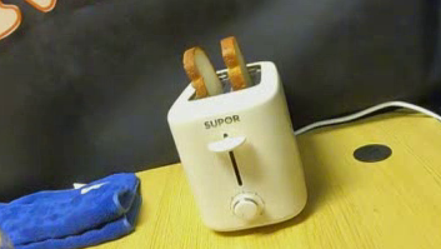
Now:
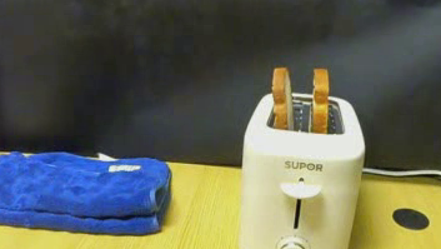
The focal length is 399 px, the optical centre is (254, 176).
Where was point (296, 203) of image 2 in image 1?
[230, 159]
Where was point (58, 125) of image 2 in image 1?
[32, 170]
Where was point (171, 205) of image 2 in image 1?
[142, 206]
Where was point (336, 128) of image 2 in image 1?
[254, 83]
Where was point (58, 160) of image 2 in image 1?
[37, 199]
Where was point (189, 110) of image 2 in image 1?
[139, 118]
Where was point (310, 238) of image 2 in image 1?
[258, 190]
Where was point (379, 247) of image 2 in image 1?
[342, 185]
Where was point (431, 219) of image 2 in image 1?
[394, 148]
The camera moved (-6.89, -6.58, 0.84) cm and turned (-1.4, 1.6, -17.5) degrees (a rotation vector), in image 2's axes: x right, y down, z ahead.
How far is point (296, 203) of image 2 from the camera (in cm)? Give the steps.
Same point in image 1: (230, 159)
Lens distortion: small
Corrected for the turn = (230, 159) rotated by (1.4, -1.6, 17.5) degrees = (227, 141)
Disparity in x = 227 - 296 = -69 px
Pixels from centre = 227 - 254 = -27 px
Depth = (focal length * move right - pixels from centre * move ahead) / disparity = (399 * (-6.89) - (-27) * 0.84) / (-69) = (-2749.11 - (-22.68)) / (-69) = -2726.43 / (-69) = 39.5 cm
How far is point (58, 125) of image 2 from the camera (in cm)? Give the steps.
Same point in image 1: (32, 170)
Lens distortion: too large to triangulate
Depth by eye ~ 68.4 cm
